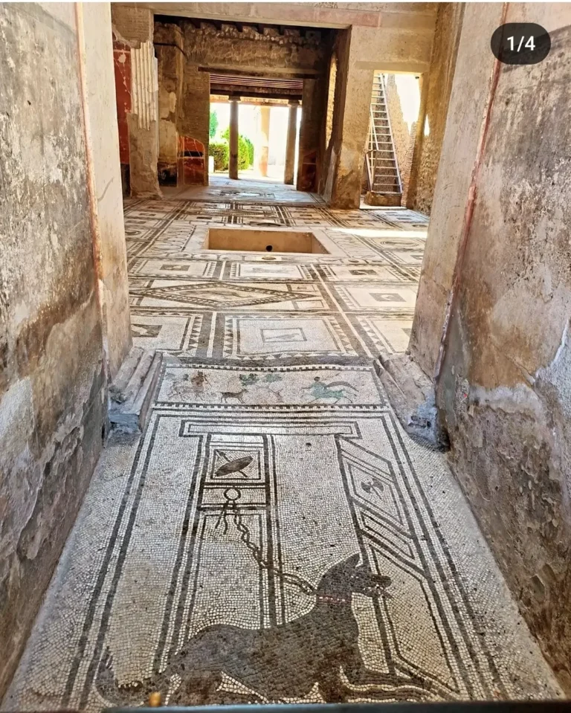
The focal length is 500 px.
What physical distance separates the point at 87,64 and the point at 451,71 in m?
6.65

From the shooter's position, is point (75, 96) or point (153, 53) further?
point (153, 53)

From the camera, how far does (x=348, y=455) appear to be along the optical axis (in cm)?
159

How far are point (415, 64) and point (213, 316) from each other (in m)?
6.40

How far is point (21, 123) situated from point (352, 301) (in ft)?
7.80

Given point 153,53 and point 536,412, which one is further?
point 153,53

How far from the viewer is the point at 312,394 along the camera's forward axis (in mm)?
1934

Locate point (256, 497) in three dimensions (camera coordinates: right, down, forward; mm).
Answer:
(-79, 389, 1389)

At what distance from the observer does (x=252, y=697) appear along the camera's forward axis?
0.90 meters

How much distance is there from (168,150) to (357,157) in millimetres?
3113

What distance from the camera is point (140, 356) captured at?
189 cm

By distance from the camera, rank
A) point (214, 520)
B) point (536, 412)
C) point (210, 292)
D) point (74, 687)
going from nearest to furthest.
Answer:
point (74, 687), point (536, 412), point (214, 520), point (210, 292)

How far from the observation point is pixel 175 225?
5.42 m

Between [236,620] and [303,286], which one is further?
[303,286]

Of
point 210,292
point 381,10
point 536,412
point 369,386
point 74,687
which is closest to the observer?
point 74,687

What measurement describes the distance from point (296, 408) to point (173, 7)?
6.97 m

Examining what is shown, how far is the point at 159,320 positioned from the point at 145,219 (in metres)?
3.49

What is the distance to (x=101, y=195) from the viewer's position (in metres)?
1.48

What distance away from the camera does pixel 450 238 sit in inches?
64.8

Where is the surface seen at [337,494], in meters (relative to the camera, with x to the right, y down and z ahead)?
(0.15, 0.39, 1.42)

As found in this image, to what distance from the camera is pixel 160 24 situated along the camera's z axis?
304 inches

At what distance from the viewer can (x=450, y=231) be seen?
166 centimetres

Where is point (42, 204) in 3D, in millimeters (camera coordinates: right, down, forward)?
(-497, -311, 1033)
